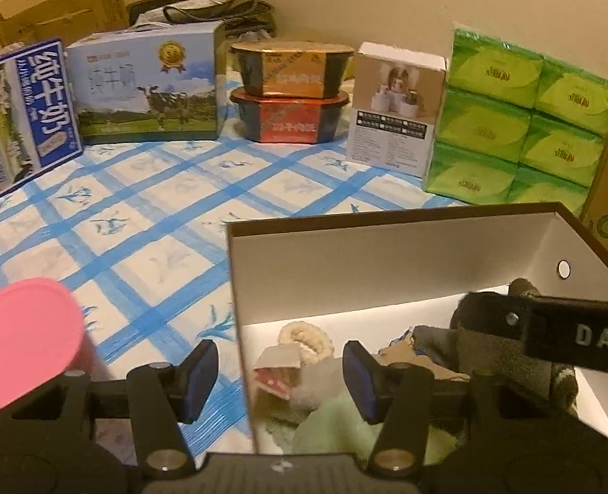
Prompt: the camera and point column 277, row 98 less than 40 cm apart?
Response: No.

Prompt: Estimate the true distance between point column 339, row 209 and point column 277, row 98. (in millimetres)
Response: Around 244 mm.

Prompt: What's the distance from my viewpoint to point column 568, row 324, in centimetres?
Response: Around 11.0 cm.

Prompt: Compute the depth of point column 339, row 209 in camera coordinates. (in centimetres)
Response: Around 50.9 cm.

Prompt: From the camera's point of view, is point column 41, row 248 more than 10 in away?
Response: Yes.

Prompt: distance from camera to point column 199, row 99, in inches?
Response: Around 24.4 in.

